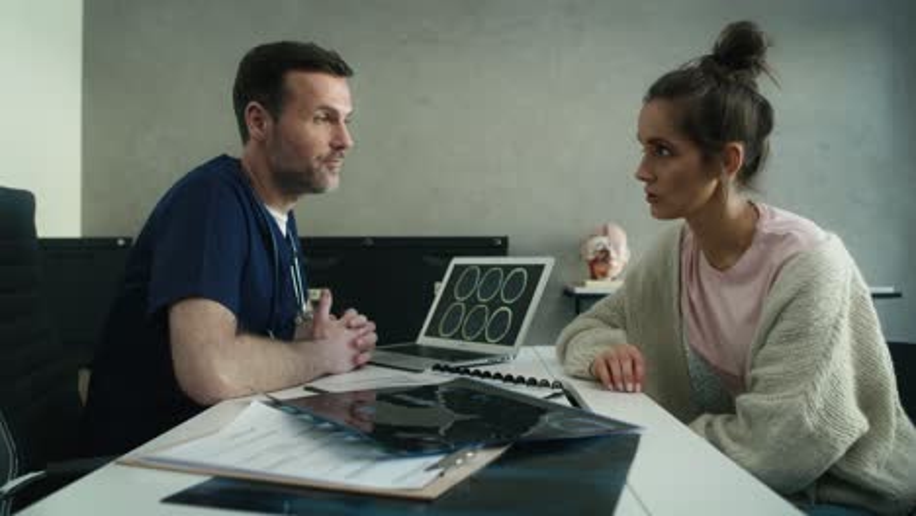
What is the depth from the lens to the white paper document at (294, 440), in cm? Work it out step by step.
Edge pixels: (163, 450), (430, 482)
True size across the view: about 22.3 cm
Size in the image = sqrt((430 - 163)^2 + (482 - 450)^2) = 269 px
Focal length: about 720 px
Depth = focal length * true size / size in the image = 720 * 22.3 / 269 = 59.7 cm
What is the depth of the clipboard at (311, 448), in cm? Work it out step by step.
Edge pixels: (118, 460), (504, 448)
True size across the view: about 30.4 cm
Size in the image = sqrt((504 - 118)^2 + (460 - 448)^2) = 386 px
Depth = focal length * true size / size in the image = 720 * 30.4 / 386 = 56.7 cm
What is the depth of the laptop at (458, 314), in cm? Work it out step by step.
Edge pixels: (373, 361), (554, 259)
True size across the view: about 37.2 cm
Size in the image = sqrt((554 - 373)^2 + (361 - 259)^2) = 208 px
Depth = focal length * true size / size in the image = 720 * 37.2 / 208 = 128.8 cm
